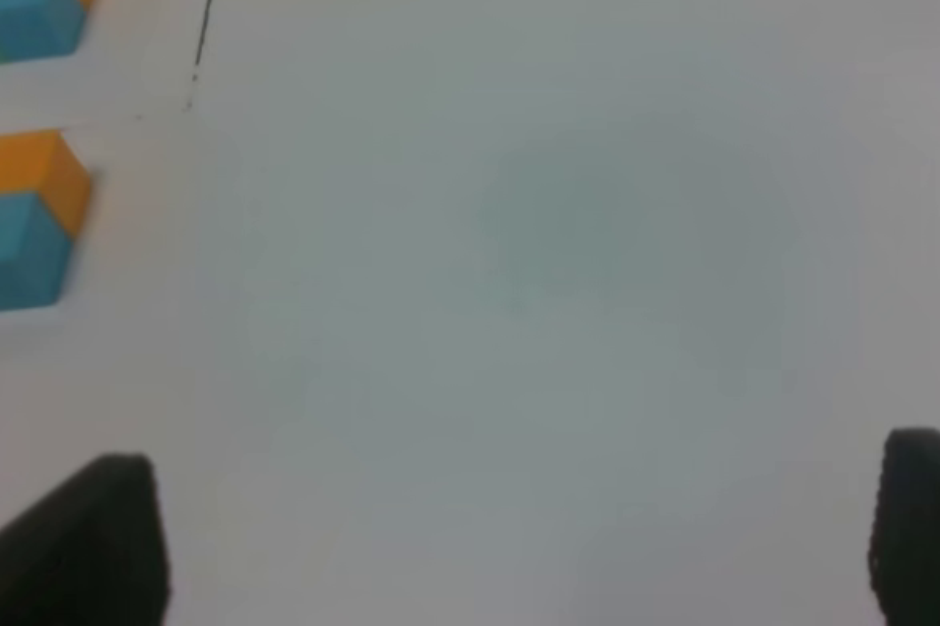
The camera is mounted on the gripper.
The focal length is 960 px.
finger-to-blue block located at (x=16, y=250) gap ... 34.5 cm.
